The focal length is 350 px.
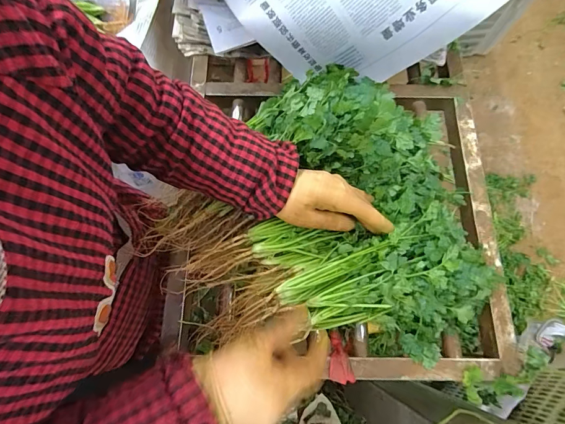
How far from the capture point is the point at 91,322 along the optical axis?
27.6cm

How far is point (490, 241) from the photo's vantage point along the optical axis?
0.481 metres

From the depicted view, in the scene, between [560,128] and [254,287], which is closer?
[254,287]

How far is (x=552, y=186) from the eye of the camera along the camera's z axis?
143.7 cm

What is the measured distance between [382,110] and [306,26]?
0.169 m

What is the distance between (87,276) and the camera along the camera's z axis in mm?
273

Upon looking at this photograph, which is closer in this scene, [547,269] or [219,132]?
[219,132]

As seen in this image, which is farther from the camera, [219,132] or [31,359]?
[219,132]

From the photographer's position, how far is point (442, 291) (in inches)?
16.11

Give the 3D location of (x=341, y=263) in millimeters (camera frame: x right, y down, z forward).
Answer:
(72, 62, 423)

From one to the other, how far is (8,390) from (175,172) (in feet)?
0.762

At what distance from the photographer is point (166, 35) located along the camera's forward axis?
62.7cm

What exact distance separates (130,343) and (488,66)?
1.835 meters

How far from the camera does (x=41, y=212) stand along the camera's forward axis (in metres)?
0.236

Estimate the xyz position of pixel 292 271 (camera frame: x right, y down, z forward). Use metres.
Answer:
(0.012, 0.076, 0.445)

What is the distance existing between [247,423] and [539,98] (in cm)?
185.2

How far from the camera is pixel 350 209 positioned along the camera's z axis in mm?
406

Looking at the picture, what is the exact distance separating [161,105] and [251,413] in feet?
1.013

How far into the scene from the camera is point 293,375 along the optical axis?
0.319 m

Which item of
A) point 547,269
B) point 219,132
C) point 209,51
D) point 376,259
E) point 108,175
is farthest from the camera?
point 547,269

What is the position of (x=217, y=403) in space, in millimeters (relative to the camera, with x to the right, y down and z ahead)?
(-57, 167, 304)

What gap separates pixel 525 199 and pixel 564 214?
0.183m

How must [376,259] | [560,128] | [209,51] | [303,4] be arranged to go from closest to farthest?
1. [376,259]
2. [303,4]
3. [209,51]
4. [560,128]
